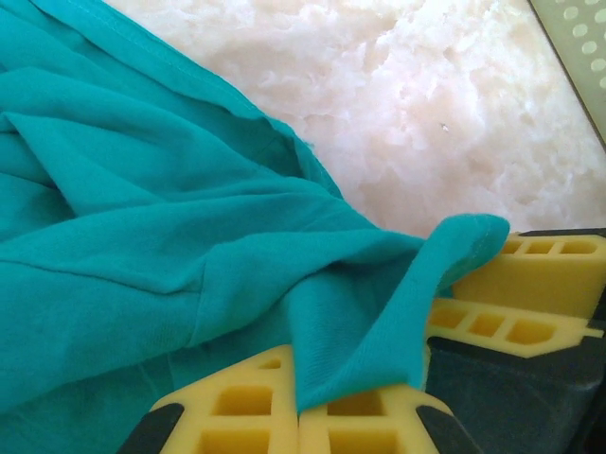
Query: Next: depth of the surface at (538, 151) minus depth of the t-shirt at (142, 236). I need it in cm. Just the number.
Result: 17.0
Query: Need depth of the surface at (497, 99) from the camera. I need it in cm. Just the number.
Result: 26.9
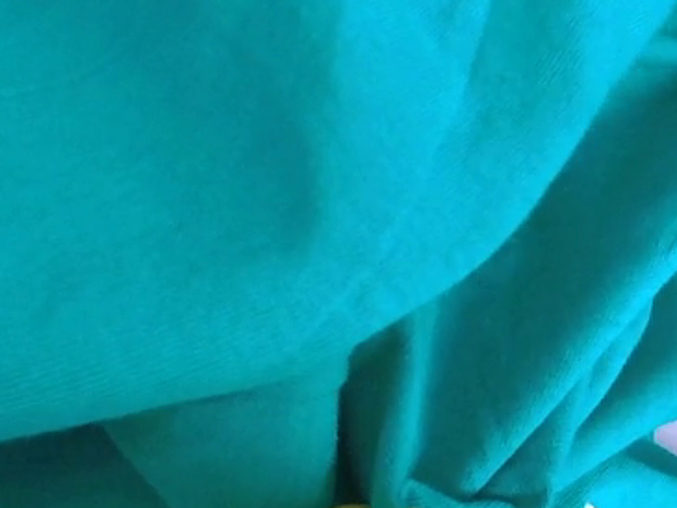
Query: Need depth of the surface at (479, 6) from the camera. I need it in cm. Just the number.
Result: 7.8
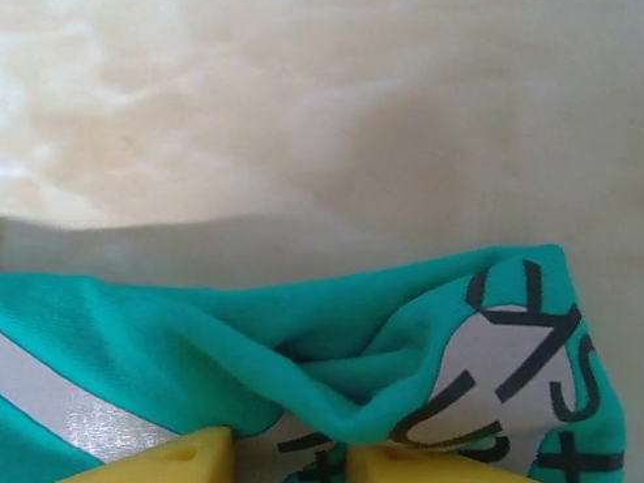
Query: Need depth of the shirt at (137, 333) from the camera. I need it in cm. Just the number.
Result: 9.1
